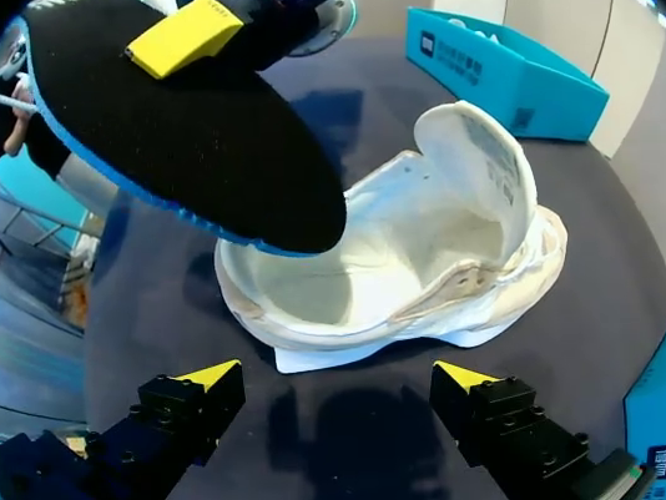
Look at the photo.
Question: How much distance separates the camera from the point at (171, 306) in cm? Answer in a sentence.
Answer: I'd say 23.1 centimeters.

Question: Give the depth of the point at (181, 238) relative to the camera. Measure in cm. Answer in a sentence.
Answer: The camera is 27.3 centimeters from the point at (181, 238).

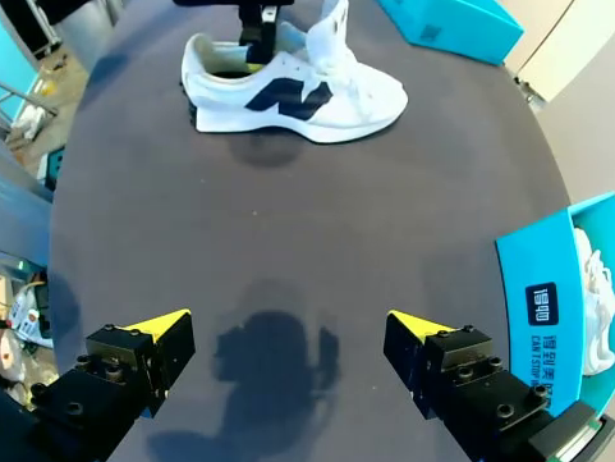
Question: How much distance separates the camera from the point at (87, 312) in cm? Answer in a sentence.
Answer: I'd say 24.2 centimeters.

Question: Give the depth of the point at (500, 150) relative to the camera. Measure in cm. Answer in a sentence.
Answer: The camera is 38.0 centimeters from the point at (500, 150).

